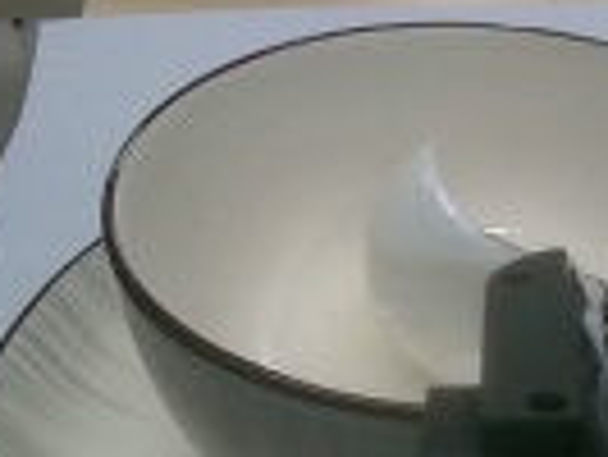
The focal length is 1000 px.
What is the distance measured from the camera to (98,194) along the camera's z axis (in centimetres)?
30.2

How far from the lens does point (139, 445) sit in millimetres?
200

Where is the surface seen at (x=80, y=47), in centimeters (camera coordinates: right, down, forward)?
(-7.7, -6.4, 38.2)

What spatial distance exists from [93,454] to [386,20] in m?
0.241

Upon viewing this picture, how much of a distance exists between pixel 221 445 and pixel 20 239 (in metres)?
0.158

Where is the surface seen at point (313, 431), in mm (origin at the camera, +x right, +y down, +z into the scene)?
(2, 25, 125)

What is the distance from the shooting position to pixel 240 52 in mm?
372

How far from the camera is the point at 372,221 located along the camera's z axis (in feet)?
0.641

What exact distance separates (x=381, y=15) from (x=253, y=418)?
0.287 m

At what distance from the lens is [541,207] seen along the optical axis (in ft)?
0.664

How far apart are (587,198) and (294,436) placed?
98mm

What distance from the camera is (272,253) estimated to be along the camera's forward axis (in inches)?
7.68

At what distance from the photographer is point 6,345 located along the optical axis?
19.7cm

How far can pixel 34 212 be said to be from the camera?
0.296 m

